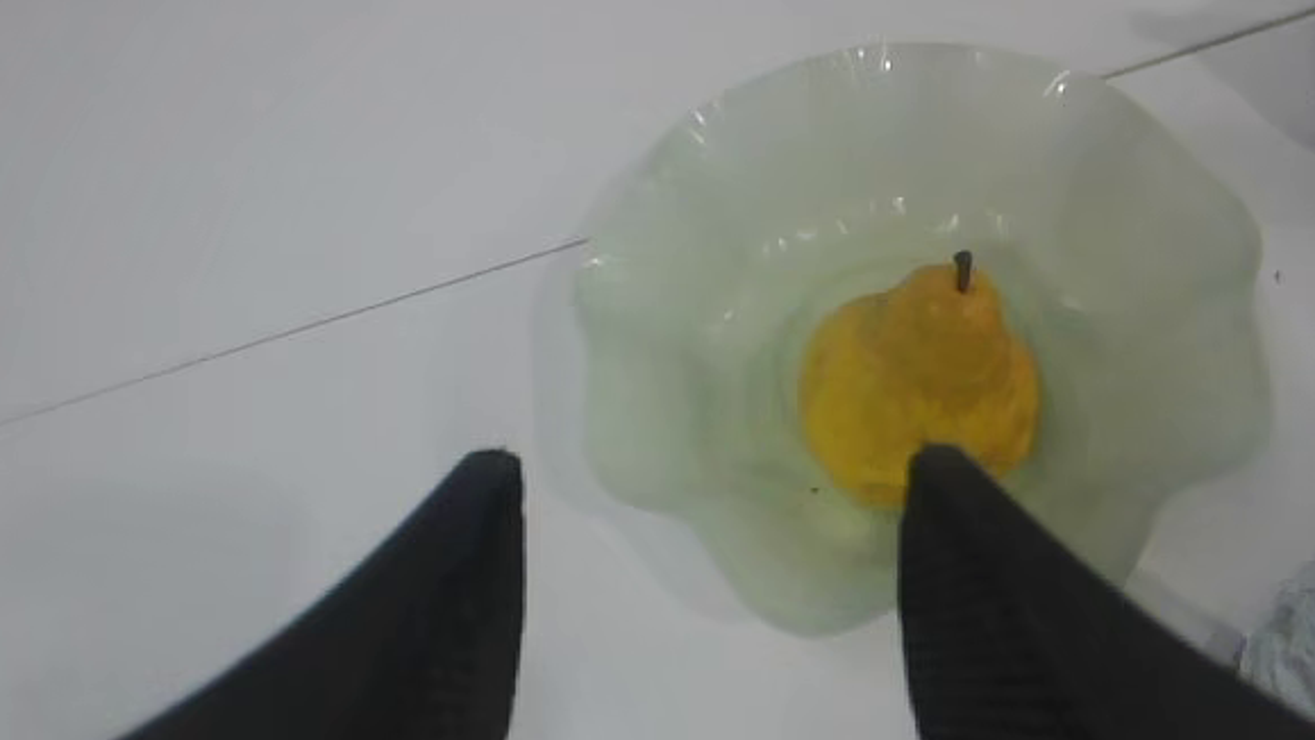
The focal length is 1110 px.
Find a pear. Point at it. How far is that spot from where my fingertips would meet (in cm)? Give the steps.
Where the fingertips would meet: pixel (710, 528), depth ≈ 12.0 cm
Pear: pixel (920, 389), depth ≈ 32.2 cm
Ahead = object depth - fingertip depth = 32.2 - 12.0 = 20.2 cm
Right of the fingertips ≈ 6.5 cm
Down from the fingertips ≈ 1.3 cm
Straight-line distance = √(ahead² + right² + down²) = √(20.2² + 6.5² + 1.3²) = 21.3 cm
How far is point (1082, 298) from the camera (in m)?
0.395
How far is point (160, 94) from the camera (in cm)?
56.8
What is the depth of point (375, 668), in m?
0.077
